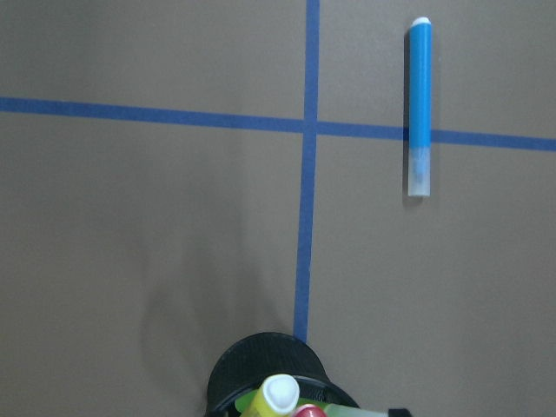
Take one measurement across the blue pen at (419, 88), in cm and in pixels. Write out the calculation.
True span ≈ 12.9 cm
Edges: (419, 195), (420, 17)
Span in pixels = √((420 − 419)² + (195 − 17)²) = 178 px
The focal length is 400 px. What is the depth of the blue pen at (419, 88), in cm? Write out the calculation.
Distance = focal length × true span ÷ span in pixels = 400 × 12.9 ÷ 178 = 29.0 cm
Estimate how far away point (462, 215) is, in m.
0.30
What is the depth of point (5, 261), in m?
0.26
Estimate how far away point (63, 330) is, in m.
0.26
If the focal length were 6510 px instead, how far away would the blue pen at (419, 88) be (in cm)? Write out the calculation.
Distance = focal length × true span ÷ span in pixels = 6510 × 12.9 ÷ 178 = 471.8 cm
